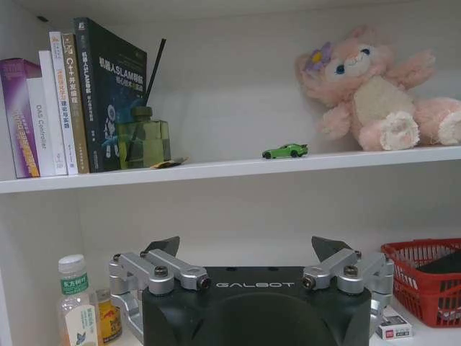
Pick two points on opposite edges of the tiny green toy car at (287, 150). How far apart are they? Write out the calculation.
Physical span ≈ 7.8 cm
Edge pixels: (263, 152), (307, 149)
Span in the image = √((307 − 263)² + (152 − 149)²) = 44 px
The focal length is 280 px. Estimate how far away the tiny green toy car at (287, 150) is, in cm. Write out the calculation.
Depth = focal length × physical span / span in the image = 280 × 7.8 / 44 = 49.6 cm
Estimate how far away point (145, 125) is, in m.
0.537
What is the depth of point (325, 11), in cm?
63.3
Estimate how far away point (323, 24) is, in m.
0.637
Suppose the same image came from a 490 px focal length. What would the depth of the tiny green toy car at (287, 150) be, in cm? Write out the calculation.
Depth = focal length × physical span / span in the image = 490 × 7.8 / 44 = 86.9 cm
